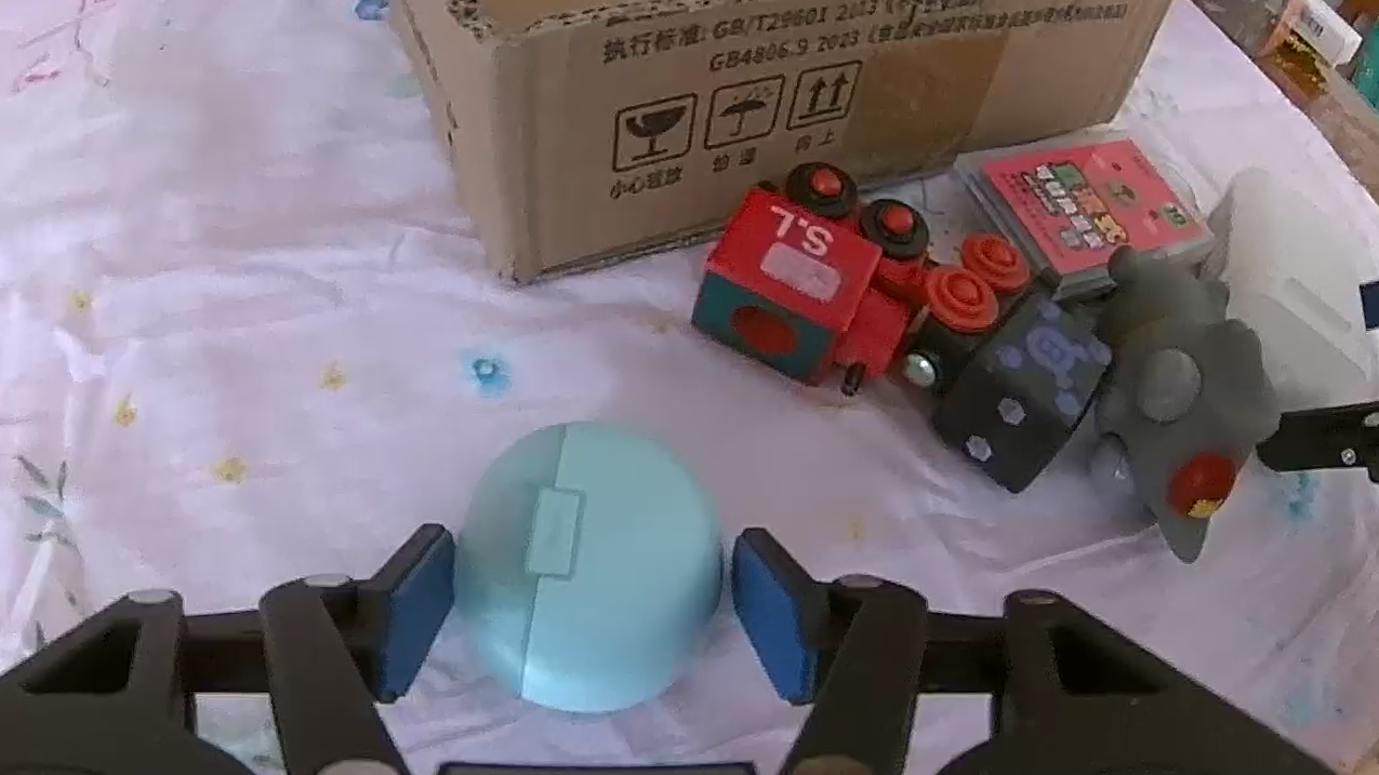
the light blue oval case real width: 46 mm.
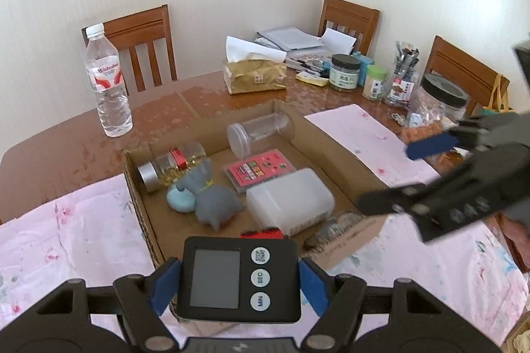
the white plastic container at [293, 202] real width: 89 mm.
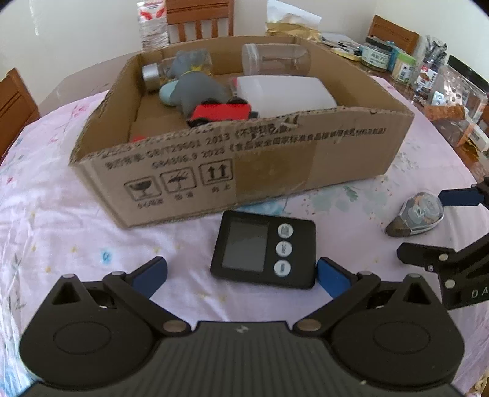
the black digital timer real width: 67 mm.
